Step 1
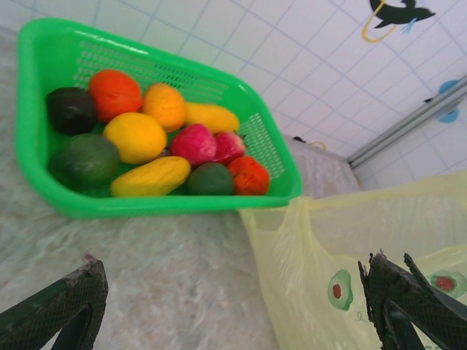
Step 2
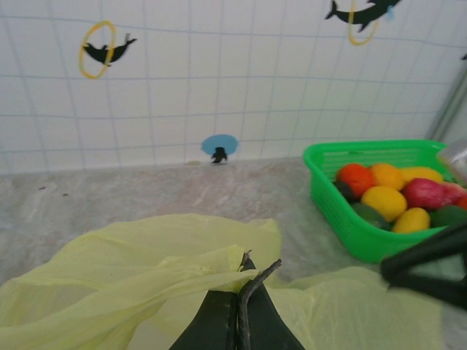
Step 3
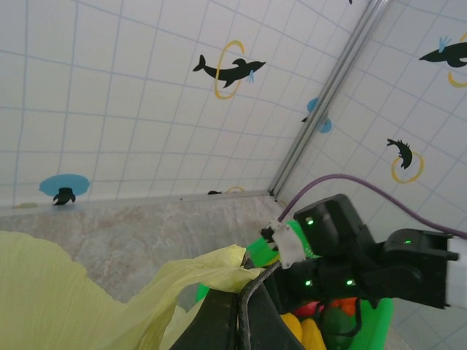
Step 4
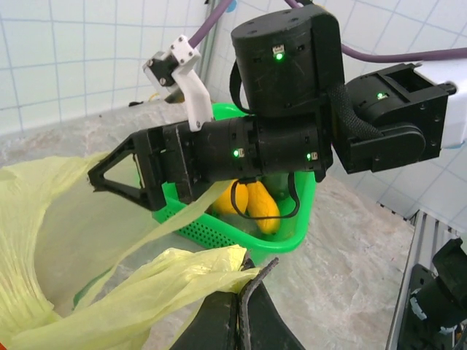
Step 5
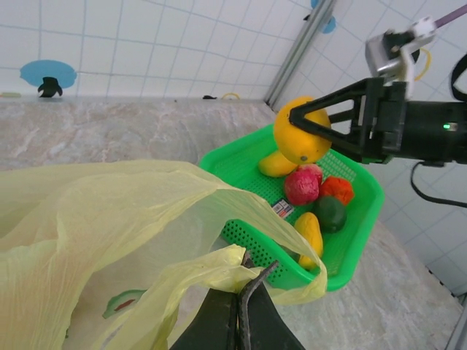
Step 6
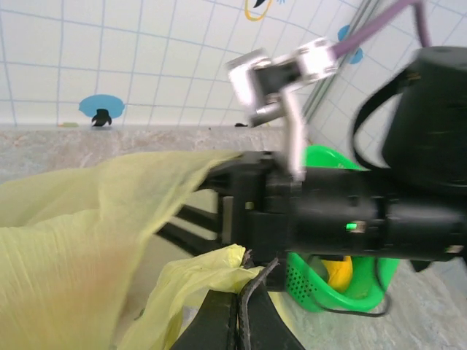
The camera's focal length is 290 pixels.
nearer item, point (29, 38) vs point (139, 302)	point (139, 302)
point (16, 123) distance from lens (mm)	540
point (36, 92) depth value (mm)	522
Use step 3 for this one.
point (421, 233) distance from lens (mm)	318
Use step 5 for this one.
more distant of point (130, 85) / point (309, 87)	point (309, 87)
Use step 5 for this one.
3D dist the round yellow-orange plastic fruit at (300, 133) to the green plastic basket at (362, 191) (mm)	387
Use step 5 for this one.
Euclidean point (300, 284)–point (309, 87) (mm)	656
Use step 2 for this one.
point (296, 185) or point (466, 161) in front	point (466, 161)
